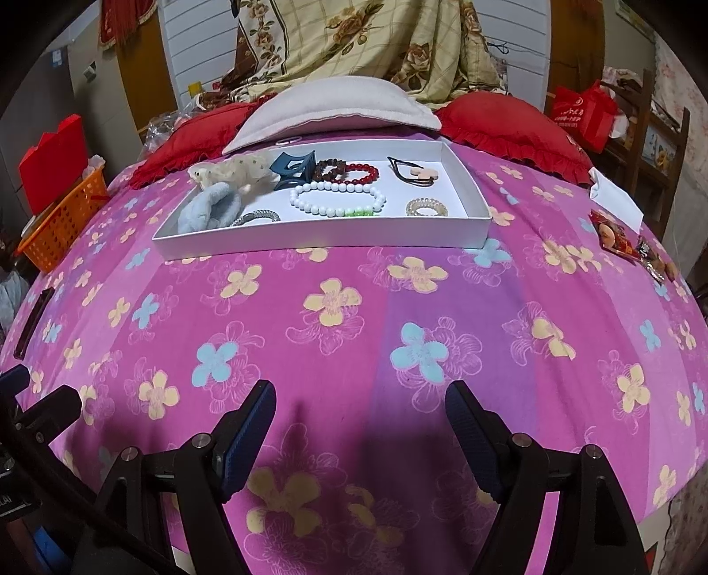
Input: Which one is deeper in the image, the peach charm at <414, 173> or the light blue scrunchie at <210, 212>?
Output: peach charm
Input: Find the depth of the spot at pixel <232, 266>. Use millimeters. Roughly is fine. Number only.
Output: 229
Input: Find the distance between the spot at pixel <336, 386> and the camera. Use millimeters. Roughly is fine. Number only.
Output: 155
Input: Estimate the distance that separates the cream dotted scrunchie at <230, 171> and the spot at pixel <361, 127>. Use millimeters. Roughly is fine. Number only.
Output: 310
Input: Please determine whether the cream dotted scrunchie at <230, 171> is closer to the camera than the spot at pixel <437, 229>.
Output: No
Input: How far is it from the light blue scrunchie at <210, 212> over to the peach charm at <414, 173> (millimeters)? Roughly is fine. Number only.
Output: 246
